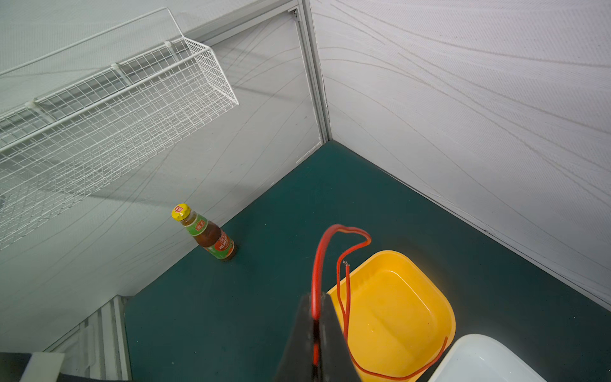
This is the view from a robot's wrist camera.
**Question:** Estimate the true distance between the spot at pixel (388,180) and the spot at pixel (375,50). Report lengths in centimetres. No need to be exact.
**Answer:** 31 cm

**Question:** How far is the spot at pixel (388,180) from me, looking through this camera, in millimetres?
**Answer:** 608 mm

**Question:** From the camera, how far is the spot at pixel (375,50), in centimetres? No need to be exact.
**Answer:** 44 cm

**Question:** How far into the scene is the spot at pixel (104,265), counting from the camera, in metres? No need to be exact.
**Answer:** 0.49 m

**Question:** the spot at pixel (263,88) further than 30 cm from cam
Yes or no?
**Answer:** yes

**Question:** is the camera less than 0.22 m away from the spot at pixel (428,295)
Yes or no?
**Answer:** no

